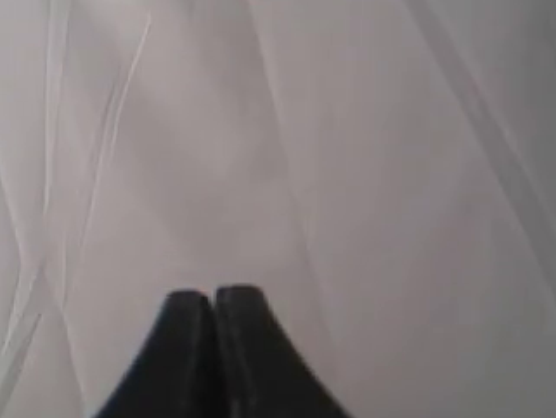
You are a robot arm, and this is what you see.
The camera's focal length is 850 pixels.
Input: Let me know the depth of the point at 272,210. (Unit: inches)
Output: 30.5
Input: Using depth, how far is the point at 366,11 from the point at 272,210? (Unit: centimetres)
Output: 19.6
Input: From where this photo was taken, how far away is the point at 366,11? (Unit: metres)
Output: 0.753
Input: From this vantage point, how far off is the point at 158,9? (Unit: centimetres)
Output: 77.1
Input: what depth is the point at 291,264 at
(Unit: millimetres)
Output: 777
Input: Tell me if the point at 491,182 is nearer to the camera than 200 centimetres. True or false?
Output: True
